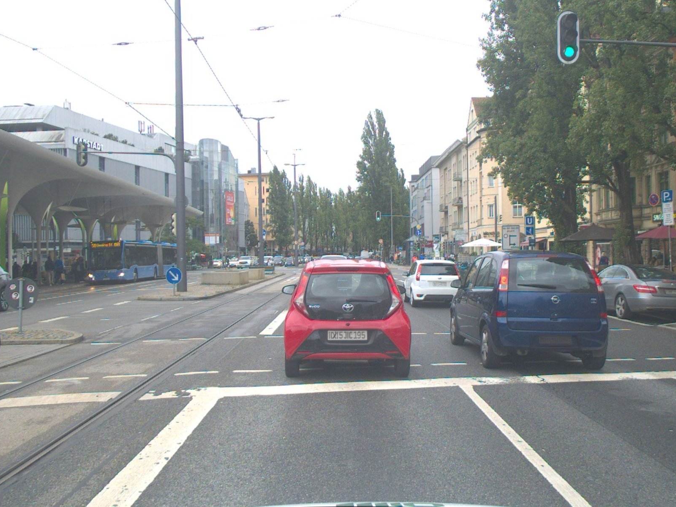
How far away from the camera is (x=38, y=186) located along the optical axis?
1558 inches

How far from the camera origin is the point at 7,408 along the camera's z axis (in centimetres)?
705

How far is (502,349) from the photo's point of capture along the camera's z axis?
8.93 metres

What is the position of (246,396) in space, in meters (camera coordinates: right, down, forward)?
(-1.01, 1.50, 7.53)

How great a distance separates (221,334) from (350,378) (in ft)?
18.7

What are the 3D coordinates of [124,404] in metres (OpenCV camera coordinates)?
(-2.20, 1.48, 7.09)

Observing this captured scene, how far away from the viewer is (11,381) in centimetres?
878

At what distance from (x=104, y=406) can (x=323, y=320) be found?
99.7 inches

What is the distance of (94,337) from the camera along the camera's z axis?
13303 millimetres

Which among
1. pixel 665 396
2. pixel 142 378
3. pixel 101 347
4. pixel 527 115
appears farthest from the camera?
pixel 527 115

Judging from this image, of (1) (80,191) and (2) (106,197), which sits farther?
(2) (106,197)

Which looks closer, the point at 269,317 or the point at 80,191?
the point at 269,317

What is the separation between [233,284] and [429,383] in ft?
93.1

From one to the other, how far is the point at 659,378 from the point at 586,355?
36.5 inches

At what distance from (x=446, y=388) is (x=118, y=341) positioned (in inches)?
284

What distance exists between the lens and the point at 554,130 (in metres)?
30.8

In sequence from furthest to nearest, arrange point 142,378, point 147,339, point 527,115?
point 527,115, point 147,339, point 142,378

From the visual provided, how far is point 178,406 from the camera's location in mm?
6982

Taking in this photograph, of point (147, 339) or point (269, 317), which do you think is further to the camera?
point (269, 317)

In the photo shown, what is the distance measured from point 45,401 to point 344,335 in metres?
3.32

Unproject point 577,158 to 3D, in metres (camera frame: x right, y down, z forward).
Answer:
(10.74, -4.06, 30.27)

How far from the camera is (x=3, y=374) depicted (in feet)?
30.4

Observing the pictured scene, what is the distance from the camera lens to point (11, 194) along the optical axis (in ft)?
126
